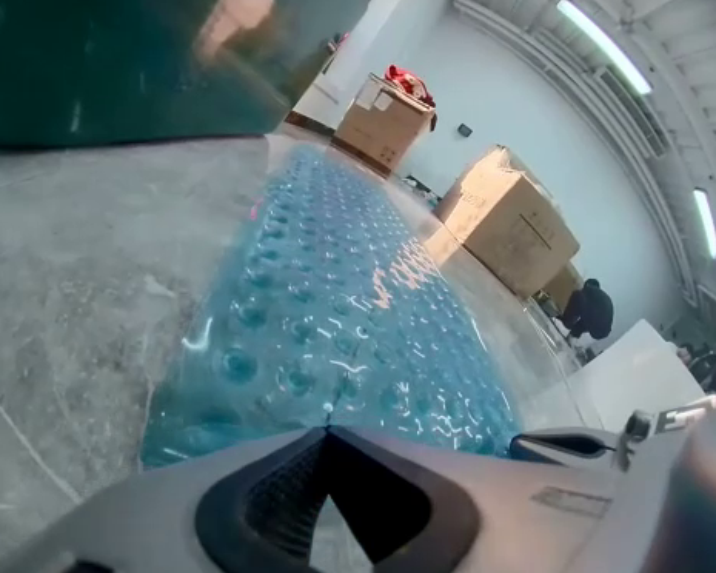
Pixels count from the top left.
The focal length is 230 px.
Input: Camera-to-spot at (122, 244) range? Round it.
Output: about 13 cm
Input: Is the spot at (442, 164) nearer to the camera than the spot at (234, 117), or the other way round?
Output: the spot at (234, 117)
Input: Straight-line distance, the spot at (136, 361) to the spot at (311, 159)? Round it.
Output: about 78 cm
Input: Guess how far the spot at (439, 120) is from the lens. Round it.
Output: about 290 cm
